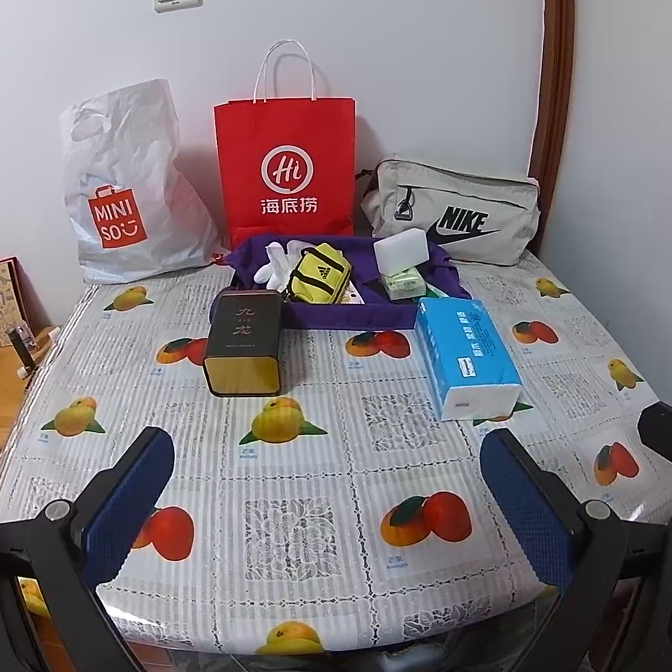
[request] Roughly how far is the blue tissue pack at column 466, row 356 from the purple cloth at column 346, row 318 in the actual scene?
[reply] The 3D distance between the blue tissue pack at column 466, row 356 and the purple cloth at column 346, row 318 comes to 17.3 cm.
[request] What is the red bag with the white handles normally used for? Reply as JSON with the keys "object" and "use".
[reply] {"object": "red paper bag", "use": "carrying purchases or other items"}
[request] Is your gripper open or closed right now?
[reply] It's open.
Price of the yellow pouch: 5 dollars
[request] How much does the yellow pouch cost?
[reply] 5 dollars
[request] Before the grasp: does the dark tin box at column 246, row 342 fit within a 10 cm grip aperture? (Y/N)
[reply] Y.
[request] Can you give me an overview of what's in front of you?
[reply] I'm facing a table covered with a shiny, fruit-patterned tablecloth. Along the back are a white Miniso bag, a red paper bag with white handles and a pale Nike bag, with a purple fabric container holding small items in front of them. Nearer to me are a dark tin with gold on it and a blue and white package.
